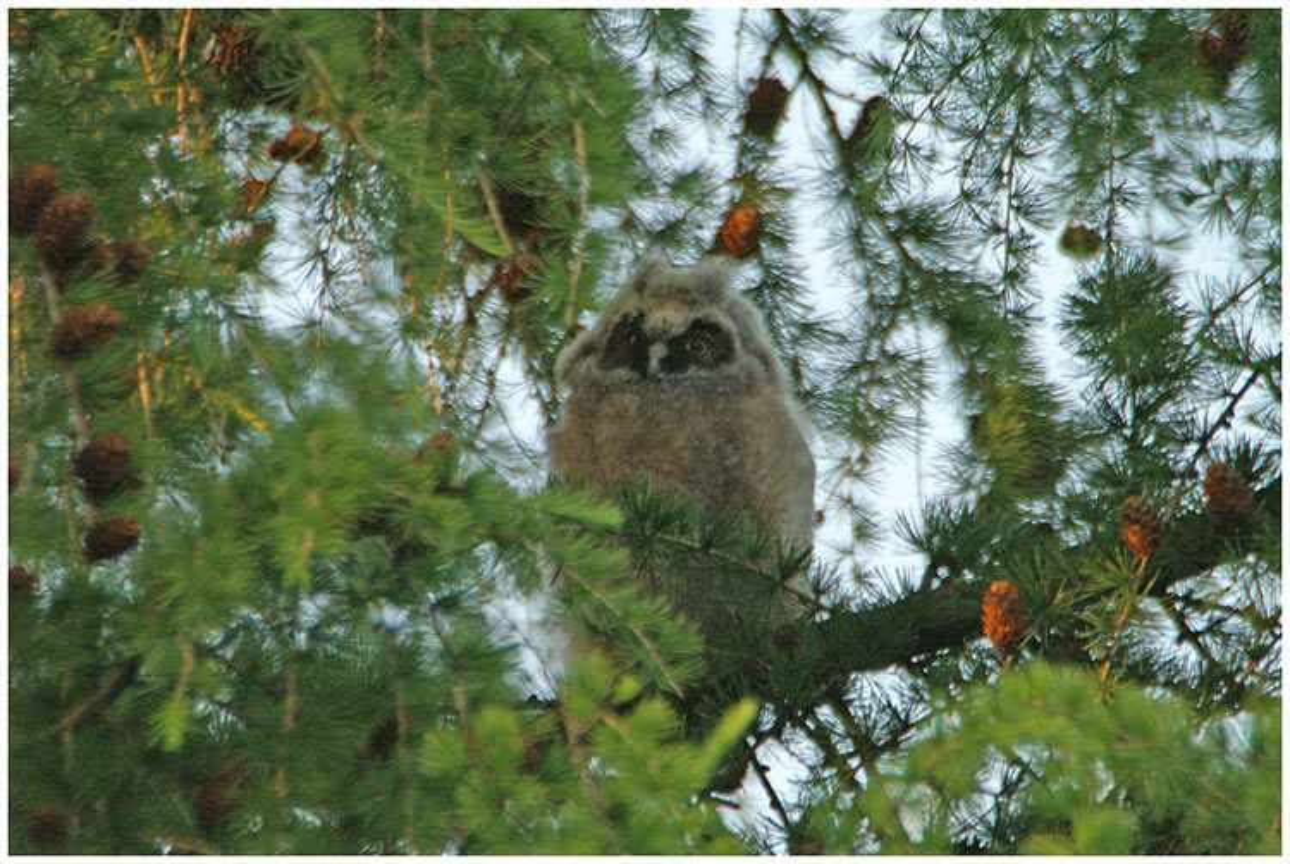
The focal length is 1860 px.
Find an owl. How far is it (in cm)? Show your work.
Pixel: (685, 410)
Edge pixels: (623, 290), (757, 589)
Apparent size = sqrt((757 - 623)^2 + (589 - 290)^2) = 328 px
Actual size: about 18.5 cm
Distance from the camera = focal length * actual size / apparent size = 1860 * 18.5 / 328 = 104.9 cm
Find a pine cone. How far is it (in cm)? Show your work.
Pixel: (64, 231)
Edge pixels: (55, 271), (76, 193)
Apparent size = sqrt((76 - 55)^2 + (271 - 193)^2) = 81 px
Actual size: about 3.1 cm
Distance from the camera = focal length * actual size / apparent size = 1860 * 3.1 / 81 = 71.2 cm
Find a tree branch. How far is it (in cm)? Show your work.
Pixel: (960, 615)
Edge pixels: (749, 682), (1280, 517)
Apparent size = sqrt((1280 - 749)^2 + (682 - 517)^2) = 556 px
Actual size: about 27.2 cm
Distance from the camera = focal length * actual size / apparent size = 1860 * 27.2 / 556 = 91.0 cm
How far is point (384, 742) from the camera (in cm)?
74.4
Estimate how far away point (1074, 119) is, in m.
1.030
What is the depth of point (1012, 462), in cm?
100.0
